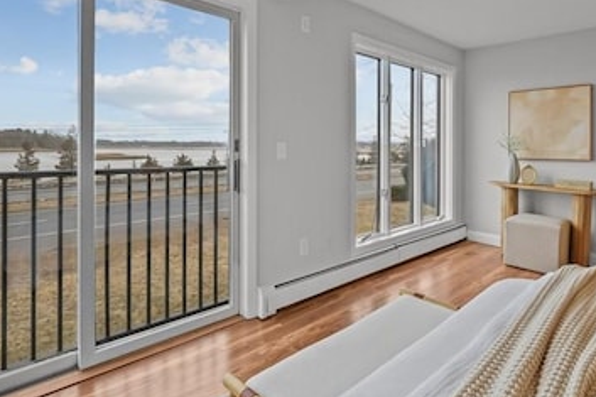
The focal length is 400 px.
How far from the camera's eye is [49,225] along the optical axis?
2280 mm

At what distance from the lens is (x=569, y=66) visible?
379 centimetres

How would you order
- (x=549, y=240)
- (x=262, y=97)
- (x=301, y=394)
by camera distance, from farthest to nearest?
(x=549, y=240)
(x=262, y=97)
(x=301, y=394)

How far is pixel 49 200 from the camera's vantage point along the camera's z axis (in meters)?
2.26

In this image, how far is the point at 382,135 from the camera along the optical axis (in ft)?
12.3

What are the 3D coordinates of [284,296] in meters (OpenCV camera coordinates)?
(-0.08, 0.65, 2.93)

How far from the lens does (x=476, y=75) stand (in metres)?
4.49

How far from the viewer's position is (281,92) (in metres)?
2.76

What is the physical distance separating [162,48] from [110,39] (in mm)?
290

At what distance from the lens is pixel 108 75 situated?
2.13m

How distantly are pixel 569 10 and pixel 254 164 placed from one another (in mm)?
3049

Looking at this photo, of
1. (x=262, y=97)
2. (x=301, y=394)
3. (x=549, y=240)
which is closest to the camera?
(x=301, y=394)

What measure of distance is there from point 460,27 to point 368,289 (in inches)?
105

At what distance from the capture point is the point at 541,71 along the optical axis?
3.99 meters

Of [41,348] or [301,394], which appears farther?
[41,348]

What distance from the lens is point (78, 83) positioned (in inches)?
79.7

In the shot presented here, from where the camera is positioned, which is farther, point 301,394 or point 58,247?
point 58,247

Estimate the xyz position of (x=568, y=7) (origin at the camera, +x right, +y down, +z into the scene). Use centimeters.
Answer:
(232, -164, 308)

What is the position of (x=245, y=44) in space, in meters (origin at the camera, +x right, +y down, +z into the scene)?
(-0.34, -1.04, 2.54)

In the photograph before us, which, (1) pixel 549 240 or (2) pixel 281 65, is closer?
(2) pixel 281 65

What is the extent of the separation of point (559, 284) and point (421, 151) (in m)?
2.87

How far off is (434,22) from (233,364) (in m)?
3.32

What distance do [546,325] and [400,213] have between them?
9.72 feet
